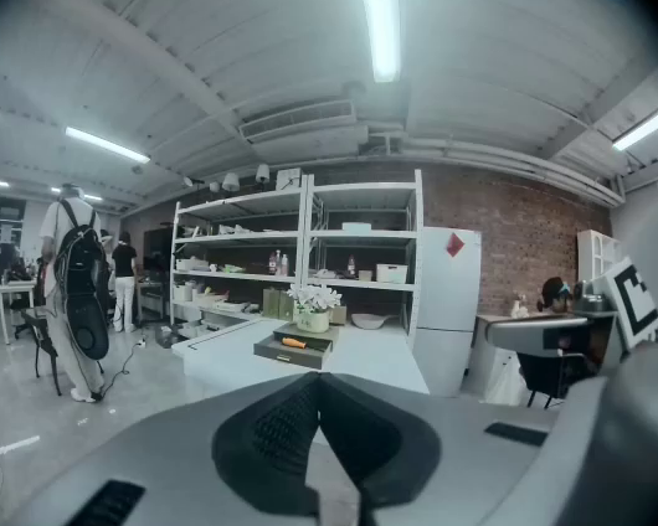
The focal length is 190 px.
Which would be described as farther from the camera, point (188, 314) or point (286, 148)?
point (188, 314)

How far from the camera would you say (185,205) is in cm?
297.5

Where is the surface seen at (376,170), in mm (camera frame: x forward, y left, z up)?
(2231, -602, 1156)

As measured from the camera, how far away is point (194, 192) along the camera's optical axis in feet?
9.630

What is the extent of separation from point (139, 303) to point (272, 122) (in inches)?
137.17

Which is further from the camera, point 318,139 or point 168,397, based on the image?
point 318,139

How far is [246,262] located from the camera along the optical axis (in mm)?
2521

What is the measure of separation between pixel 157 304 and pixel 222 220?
2.399 m

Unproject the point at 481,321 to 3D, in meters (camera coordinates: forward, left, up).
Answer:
(1.620, -1.596, -0.569)

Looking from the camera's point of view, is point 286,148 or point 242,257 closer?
point 286,148

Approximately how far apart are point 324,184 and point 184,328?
2626 millimetres

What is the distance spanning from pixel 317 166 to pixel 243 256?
1.610 metres

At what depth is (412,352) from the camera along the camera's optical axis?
1.436 m

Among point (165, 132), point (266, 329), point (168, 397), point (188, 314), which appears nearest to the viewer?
point (266, 329)

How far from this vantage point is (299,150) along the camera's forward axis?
2127 mm

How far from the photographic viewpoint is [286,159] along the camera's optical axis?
7.517ft

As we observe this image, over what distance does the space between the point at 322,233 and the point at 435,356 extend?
1452mm

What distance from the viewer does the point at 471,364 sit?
1598 mm

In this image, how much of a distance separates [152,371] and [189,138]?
299.1cm

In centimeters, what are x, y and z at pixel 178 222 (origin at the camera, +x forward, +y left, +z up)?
(214.0, 207.9, 61.7)

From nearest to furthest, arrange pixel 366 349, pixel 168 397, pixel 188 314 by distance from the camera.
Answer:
1. pixel 366 349
2. pixel 168 397
3. pixel 188 314

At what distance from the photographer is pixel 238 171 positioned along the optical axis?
262.5 cm

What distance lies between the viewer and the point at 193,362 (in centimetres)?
42.9
